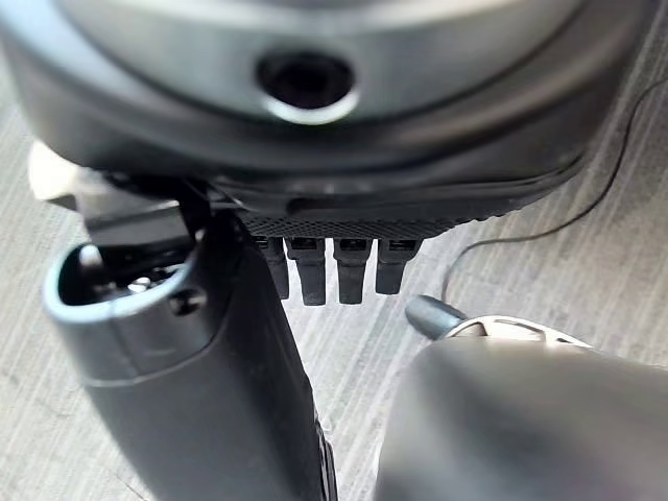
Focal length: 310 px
Query: The spot at (16, 124) closer than the spot at (407, 281)? Write 1 for yes and 0 for no.
Result: 0
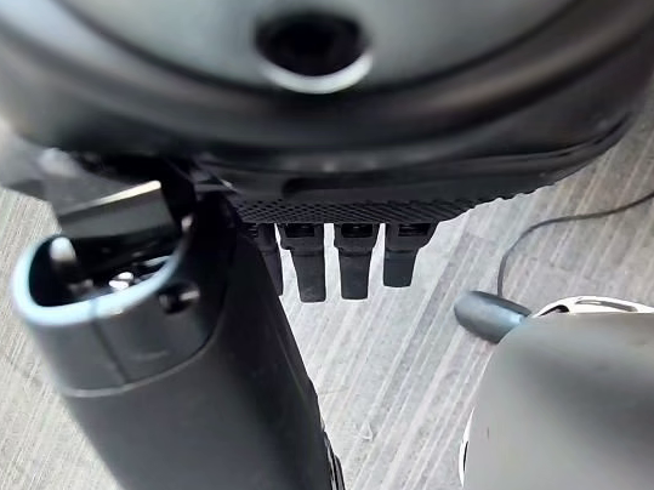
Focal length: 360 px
Query: The spot at (572, 295) closer than the spot at (602, 9)? Write 1 for yes and 0 for no.
Result: 0
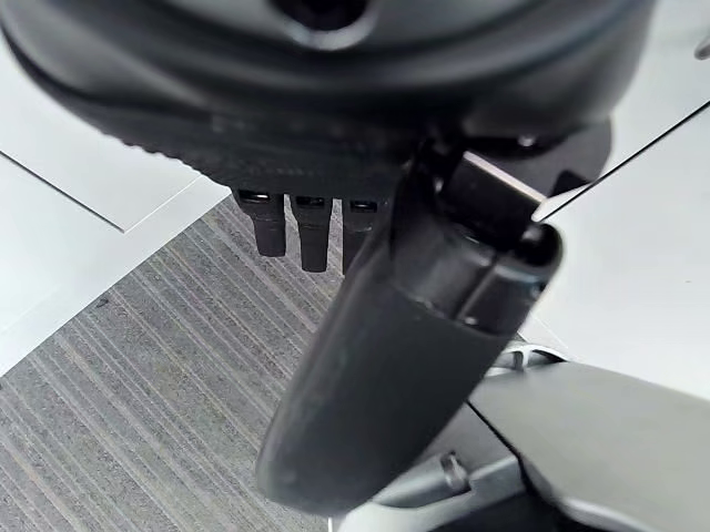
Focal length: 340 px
Query: The spot at (505, 505) closer than the spot at (78, 427)? Write 1 for yes and 0 for no.
Result: 1
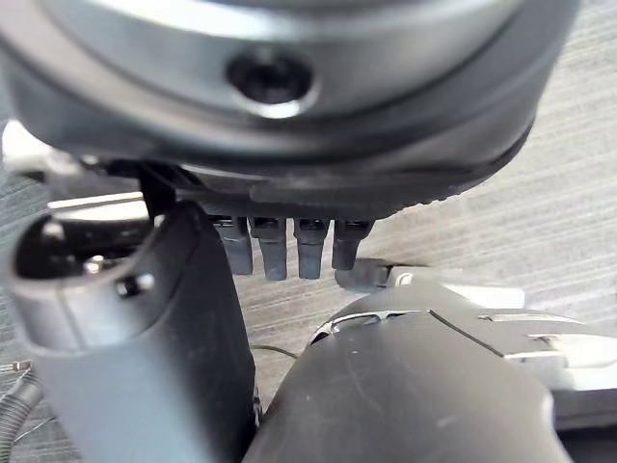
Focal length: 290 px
Query: The spot at (495, 361) closer than the spot at (567, 85)? Write 1 for yes and 0 for no.
Result: 1
